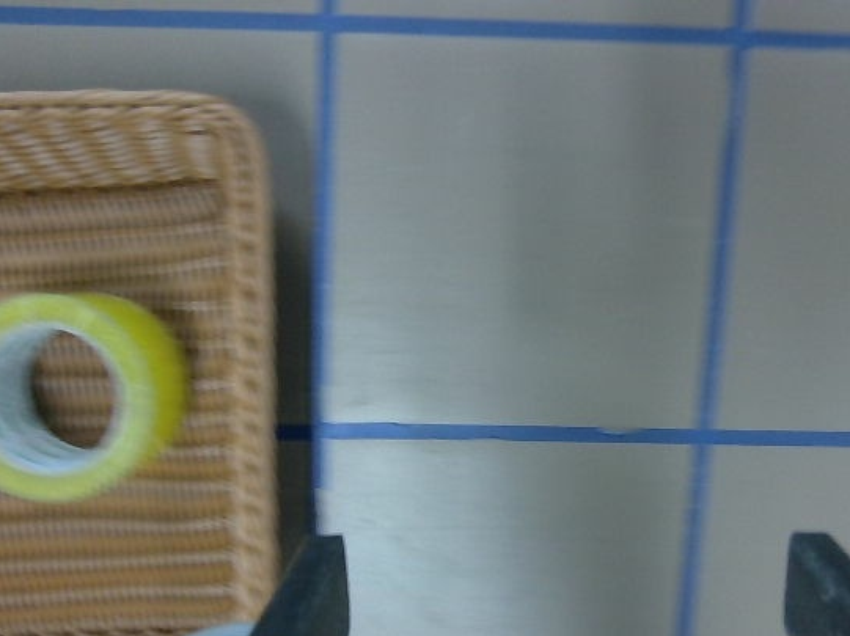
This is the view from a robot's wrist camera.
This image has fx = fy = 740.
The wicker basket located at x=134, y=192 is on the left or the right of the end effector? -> It's left for the wicker basket located at x=134, y=192.
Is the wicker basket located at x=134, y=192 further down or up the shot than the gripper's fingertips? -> The wicker basket located at x=134, y=192 is further up in the shot.
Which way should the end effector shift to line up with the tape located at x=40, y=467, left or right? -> That's left.
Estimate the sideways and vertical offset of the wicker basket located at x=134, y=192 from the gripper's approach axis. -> It's 23.0 centimeters to the left and 8.6 centimeters up.
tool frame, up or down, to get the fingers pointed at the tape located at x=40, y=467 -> In the gripper's own frame, the vertical direction toward the tape located at x=40, y=467 is down.
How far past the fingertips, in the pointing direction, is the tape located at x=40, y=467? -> 22.3 centimeters from the fingertips.
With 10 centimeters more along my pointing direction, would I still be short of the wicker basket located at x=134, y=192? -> Yep.
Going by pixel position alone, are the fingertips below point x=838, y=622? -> Nope.
